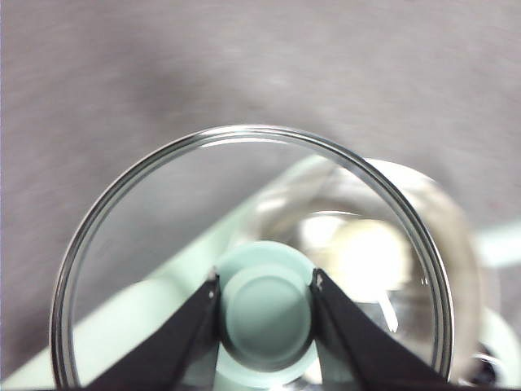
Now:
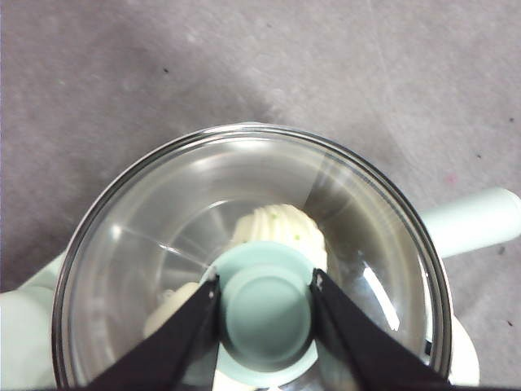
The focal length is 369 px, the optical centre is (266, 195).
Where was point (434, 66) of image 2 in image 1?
[481, 108]
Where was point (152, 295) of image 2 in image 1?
hidden
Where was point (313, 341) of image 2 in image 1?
moved
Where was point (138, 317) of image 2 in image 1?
hidden
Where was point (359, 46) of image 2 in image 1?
[417, 89]
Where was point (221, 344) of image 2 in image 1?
moved
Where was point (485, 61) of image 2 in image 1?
out of view
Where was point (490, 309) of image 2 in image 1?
out of view
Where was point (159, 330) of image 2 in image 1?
on the gripper
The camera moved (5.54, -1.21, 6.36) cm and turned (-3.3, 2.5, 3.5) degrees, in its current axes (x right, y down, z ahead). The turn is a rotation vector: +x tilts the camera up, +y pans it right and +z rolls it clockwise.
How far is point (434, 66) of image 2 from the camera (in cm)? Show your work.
In image 1: (481, 108)
Lens distortion: small
Corrected for the turn = (481, 108) rotated by (3.3, -2.5, -3.5) degrees = (457, 75)
Parallax in x = 457 − 434 = 23 px
Pixels from centre = 457 − 266 = 191 px
Depth = (focal length × move right − pixels from centre × move ahead) / parallax = (369 × 5.54 − 191 × 6.36) / 23 = (2044.26 − 1214.76) / 23 = 829.5 / 23 = 36.1 cm
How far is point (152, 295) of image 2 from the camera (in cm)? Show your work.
In image 1: hidden, so can't triangulate
Depth ≈ 17.6 cm
